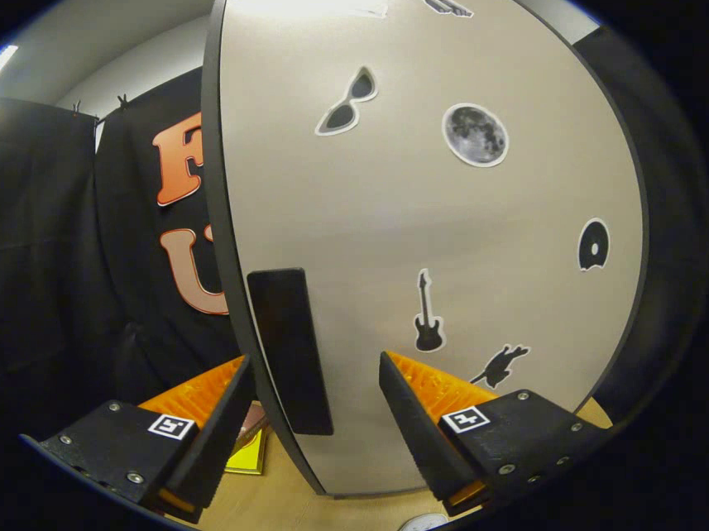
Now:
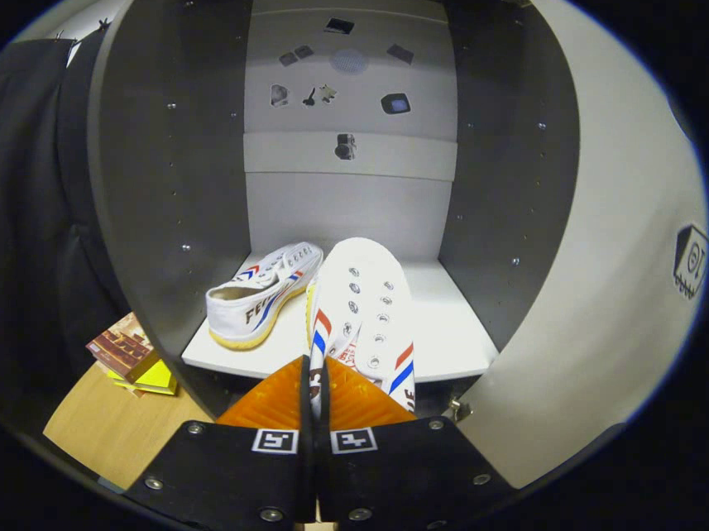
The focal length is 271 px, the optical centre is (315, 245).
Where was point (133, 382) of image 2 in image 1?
hidden
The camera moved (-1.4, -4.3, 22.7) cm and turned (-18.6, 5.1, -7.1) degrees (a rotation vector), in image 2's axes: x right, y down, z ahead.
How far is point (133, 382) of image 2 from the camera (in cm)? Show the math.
In image 1: hidden, so can't triangulate
Estimated depth ≈ 37.5 cm
